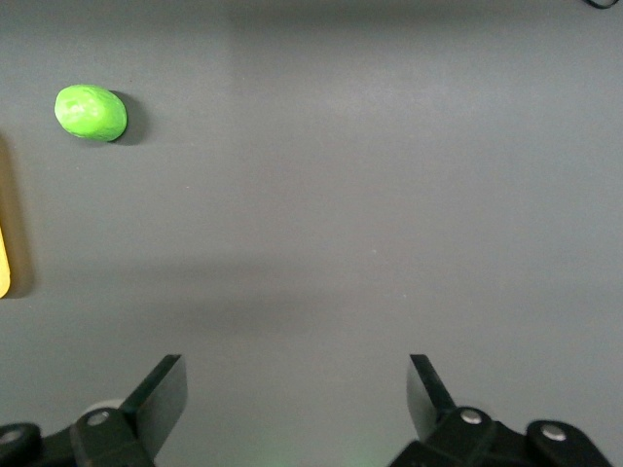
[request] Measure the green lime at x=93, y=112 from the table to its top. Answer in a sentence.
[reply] The green lime at x=93, y=112 rises 7.3 centimeters from the table.
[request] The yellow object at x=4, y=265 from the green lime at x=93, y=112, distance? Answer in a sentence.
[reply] The Euclidean distance from the yellow object at x=4, y=265 to the green lime at x=93, y=112 measures 28.5 centimeters.
